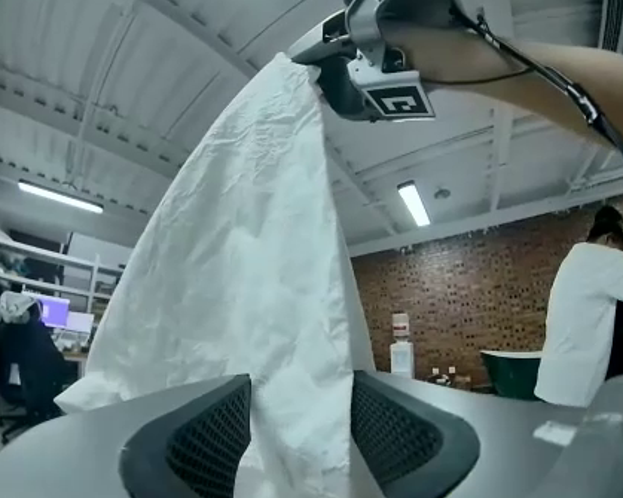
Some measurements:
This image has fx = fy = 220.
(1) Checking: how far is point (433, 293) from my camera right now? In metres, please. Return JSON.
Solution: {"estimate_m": 3.31}
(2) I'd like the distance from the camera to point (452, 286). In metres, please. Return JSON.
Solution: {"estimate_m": 3.18}
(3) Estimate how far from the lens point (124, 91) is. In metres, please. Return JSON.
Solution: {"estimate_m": 1.28}
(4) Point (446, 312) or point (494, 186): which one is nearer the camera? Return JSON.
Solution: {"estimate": "point (494, 186)"}
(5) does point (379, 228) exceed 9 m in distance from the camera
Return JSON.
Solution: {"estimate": false}
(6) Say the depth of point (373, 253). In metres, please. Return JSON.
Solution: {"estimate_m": 4.08}
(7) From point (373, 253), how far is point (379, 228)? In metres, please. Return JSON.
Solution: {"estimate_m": 0.47}
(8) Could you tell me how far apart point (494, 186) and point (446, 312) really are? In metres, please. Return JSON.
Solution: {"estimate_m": 1.94}
